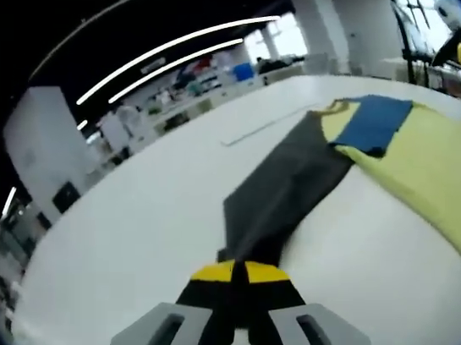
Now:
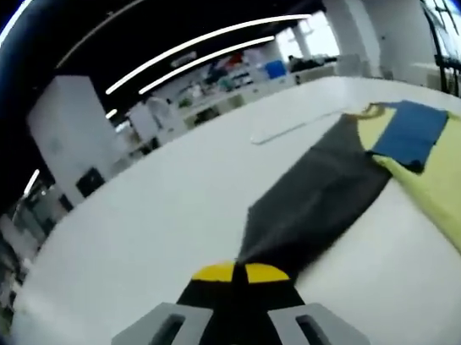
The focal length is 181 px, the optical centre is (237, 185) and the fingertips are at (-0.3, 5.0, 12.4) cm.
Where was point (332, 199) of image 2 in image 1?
[301, 189]
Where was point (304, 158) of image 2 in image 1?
[272, 154]
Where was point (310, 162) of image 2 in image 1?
[277, 157]
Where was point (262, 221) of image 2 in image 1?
[239, 214]
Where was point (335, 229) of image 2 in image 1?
[303, 214]
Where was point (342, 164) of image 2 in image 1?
[308, 156]
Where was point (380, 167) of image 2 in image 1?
[343, 156]
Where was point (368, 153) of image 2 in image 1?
[331, 144]
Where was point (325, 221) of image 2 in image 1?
[293, 207]
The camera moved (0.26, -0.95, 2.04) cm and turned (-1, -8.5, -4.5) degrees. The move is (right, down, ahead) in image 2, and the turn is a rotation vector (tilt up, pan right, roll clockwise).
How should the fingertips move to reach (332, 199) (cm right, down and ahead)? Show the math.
In image 1: (301, 189)
Lens distortion: too large to triangulate
Depth ≈ 16.3 cm
Right of the camera ≈ 9.6 cm
Down from the camera ≈ 1.4 cm
Offset = (right, down, depth) − fingertips = (9.6, 1.4, 16.3) − (-0.3, 5.0, 12.4) = (9.9, -3.6, 3.9) cm
Between the fingers? no
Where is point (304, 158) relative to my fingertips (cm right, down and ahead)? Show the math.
In image 1: (272, 154)
Lens distortion: small
Corrected for the turn = (272, 154) rotated by (1, 8.5, 4.5) degrees = (304, 153)
Parallax in y = 153 − 158 = -5 px, too small to triangulate
Depth ≈ 25.1 cm
Right of the camera ≈ 10.0 cm
Down from the camera ≈ -4.0 cm
Offset = (right, down, depth) − fingertips = (10.0, -4.0, 25.1) − (-0.3, 5.0, 12.4) = (10.3, -9.0, 12.7) cm
Between the fingers? no
